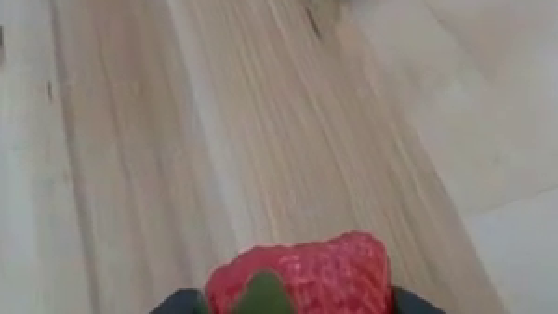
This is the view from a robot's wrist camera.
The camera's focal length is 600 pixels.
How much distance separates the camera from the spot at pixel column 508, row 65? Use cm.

13.8

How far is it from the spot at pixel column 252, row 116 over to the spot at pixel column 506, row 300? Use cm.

6.7

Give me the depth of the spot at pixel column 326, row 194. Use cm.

12.7

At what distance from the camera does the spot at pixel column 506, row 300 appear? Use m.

0.109

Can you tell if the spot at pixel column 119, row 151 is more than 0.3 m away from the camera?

no

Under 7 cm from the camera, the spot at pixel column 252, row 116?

no

